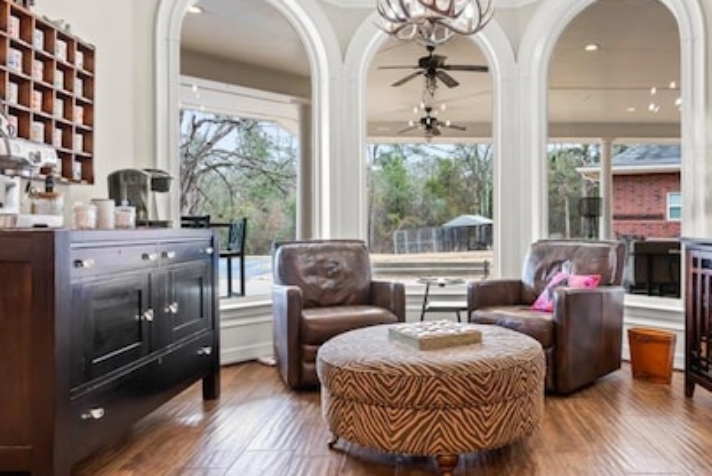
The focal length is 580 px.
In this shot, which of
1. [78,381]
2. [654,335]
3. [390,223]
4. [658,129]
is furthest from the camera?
[658,129]

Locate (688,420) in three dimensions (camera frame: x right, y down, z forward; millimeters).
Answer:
(1816, 1001, 3000)

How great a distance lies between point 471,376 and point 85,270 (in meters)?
1.60

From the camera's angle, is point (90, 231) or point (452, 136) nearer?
point (90, 231)

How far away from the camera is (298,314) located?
152 inches

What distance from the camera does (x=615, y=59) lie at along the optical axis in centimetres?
638

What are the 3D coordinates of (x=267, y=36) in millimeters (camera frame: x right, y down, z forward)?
(-779, -1821, 5394)

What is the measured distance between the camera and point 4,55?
286 centimetres

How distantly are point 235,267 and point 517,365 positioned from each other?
10.1ft

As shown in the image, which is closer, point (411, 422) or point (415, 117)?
point (411, 422)

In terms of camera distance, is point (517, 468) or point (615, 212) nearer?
point (517, 468)

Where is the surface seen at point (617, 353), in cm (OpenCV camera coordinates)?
(181, 80, 385)

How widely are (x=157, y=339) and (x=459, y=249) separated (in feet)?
10.8

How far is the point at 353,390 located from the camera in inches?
103

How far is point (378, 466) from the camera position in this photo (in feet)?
8.72

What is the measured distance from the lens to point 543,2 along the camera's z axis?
479cm

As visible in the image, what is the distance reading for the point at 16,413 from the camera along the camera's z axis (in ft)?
7.62

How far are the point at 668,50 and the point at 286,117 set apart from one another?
408cm

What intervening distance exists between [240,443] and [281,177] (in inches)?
109

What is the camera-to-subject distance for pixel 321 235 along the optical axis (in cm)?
512

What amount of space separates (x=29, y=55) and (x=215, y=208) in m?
2.17

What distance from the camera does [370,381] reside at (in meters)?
2.54

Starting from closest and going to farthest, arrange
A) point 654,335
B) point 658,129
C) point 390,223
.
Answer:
point 654,335, point 390,223, point 658,129
